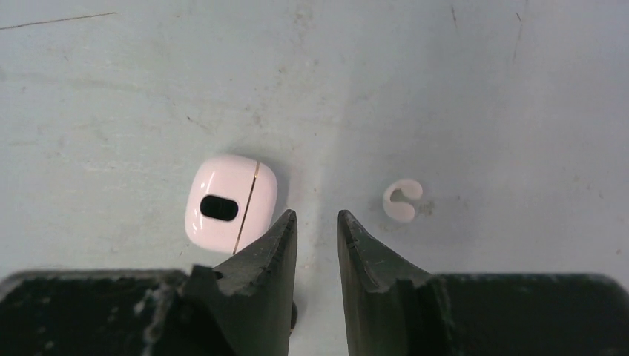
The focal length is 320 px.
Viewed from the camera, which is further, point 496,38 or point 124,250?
point 496,38

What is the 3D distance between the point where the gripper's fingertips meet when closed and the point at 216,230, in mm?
54

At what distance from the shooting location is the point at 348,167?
0.650 ft

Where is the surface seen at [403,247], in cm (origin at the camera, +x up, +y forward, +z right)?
(-4.7, 21.7, 5.9)

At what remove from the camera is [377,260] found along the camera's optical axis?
0.086 meters

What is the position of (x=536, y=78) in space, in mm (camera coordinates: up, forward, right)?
(68, 217, 151)

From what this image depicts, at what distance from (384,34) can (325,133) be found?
0.068m

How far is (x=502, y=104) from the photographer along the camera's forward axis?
214 millimetres

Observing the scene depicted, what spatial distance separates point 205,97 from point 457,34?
0.516ft

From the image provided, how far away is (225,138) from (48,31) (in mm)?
95

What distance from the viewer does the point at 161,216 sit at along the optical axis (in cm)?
17.9

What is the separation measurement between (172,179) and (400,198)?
0.460ft

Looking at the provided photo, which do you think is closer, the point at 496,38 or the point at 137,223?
the point at 137,223

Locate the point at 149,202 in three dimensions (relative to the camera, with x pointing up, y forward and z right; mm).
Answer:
(-14, 176, -93)

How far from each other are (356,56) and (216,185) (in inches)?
4.26

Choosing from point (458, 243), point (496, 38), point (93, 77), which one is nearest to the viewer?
point (93, 77)

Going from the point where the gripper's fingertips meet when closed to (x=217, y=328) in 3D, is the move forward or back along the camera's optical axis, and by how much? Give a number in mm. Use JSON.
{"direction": "back", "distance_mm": 100}

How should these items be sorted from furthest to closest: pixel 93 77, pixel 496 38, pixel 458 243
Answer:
pixel 458 243, pixel 496 38, pixel 93 77

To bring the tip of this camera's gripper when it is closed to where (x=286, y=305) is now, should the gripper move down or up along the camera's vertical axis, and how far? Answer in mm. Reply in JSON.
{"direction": "down", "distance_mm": 28}

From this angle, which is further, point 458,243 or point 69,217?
point 458,243

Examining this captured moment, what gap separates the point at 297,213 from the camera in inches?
7.74

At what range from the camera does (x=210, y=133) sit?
177 millimetres

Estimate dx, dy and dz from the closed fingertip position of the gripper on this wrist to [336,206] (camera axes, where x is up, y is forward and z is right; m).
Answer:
(0.000, 0.052, 0.013)

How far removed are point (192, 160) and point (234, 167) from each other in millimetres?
31

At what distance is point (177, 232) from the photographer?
0.599 ft

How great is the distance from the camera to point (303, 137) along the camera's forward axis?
0.188 meters

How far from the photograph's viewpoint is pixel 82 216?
0.170 meters
